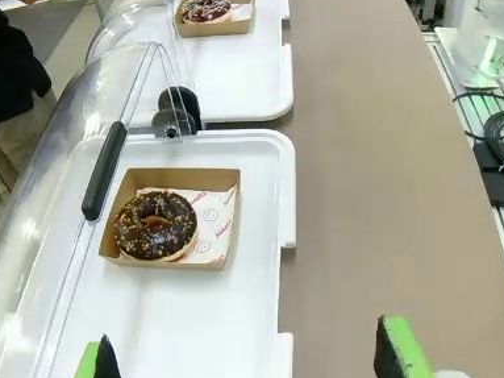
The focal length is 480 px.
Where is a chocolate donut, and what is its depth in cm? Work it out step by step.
Position in the image: (155, 227)
Opposite edges: (115, 225), (196, 225)
Apparent size = 196 − 115 = 81 px
True size ≈ 9.1 cm
Depth = focal length × true size / apparent size = 480 × 9.1 / 81 = 53.9 cm
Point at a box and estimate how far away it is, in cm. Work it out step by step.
Position in the image: (201, 179)
Opposite edges: (110, 214), (237, 220)
Apparent size = √((237 − 110)² + (220 − 214)²) = 127 px
True size ≈ 14.7 cm
Depth = focal length × true size / apparent size = 480 × 14.7 / 127 = 55.6 cm
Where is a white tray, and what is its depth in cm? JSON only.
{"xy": [205, 358], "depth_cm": 43.7}
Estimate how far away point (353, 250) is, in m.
0.50
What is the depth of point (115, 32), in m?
0.54
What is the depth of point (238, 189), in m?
0.55
